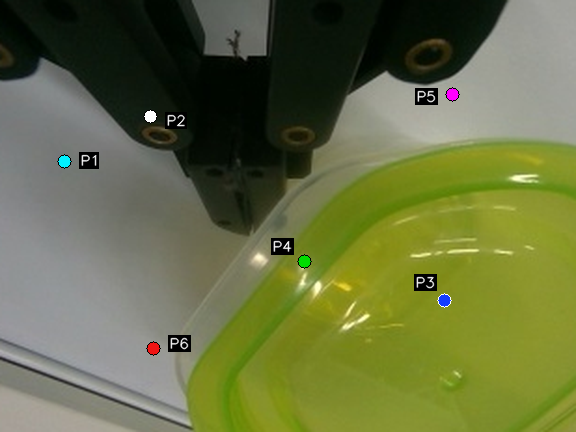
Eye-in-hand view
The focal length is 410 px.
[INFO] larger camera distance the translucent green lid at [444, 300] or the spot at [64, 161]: The translucent green lid at [444, 300]
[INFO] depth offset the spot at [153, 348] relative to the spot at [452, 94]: 1.2 inches
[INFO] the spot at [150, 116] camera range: 2.6 inches
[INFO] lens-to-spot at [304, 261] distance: 4.6 inches
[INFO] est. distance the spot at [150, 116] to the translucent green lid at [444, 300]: 4.7 inches
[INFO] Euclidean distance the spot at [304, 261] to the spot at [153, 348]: 2.8 inches
